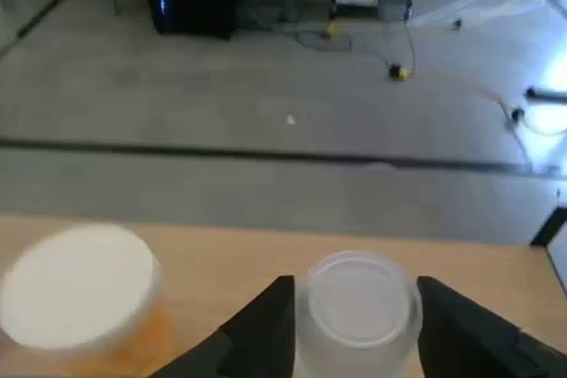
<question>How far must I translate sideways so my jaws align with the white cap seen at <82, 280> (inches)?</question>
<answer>left by 3.2</answer>
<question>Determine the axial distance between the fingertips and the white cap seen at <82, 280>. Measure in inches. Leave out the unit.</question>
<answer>0.6</answer>
